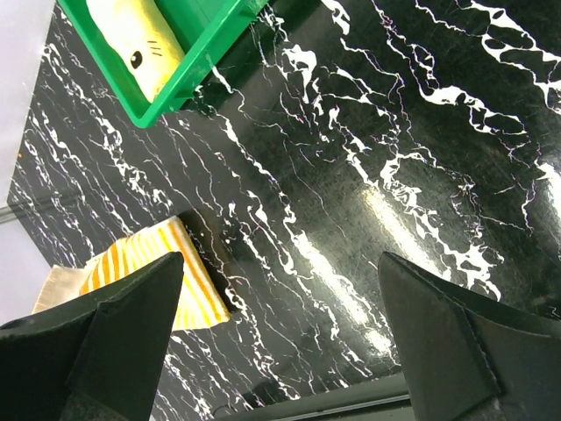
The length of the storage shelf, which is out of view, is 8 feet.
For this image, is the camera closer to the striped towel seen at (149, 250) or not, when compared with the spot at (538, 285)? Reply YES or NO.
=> NO
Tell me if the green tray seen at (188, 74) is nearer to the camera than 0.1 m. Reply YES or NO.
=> NO
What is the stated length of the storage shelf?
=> 8 feet
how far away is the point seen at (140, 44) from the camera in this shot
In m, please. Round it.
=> 0.37
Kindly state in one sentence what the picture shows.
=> The picture shows a gripper's dark fingers above a black, white-veined surface on which a striped cloth and a green tray containing a pale yellow object are placed.
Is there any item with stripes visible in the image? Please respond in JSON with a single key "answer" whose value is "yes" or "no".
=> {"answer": "yes"}
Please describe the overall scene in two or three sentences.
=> A black surface with white, marble-like veining fills most of the view, with a green tray holding a pale yellow object with dark spots at the upper left. A yellow-and-white striped cloth lies at the lower left, partly hidden by one of two dark gripper fingers at the bottom of the image.
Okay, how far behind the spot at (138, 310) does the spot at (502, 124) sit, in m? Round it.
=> 0.17
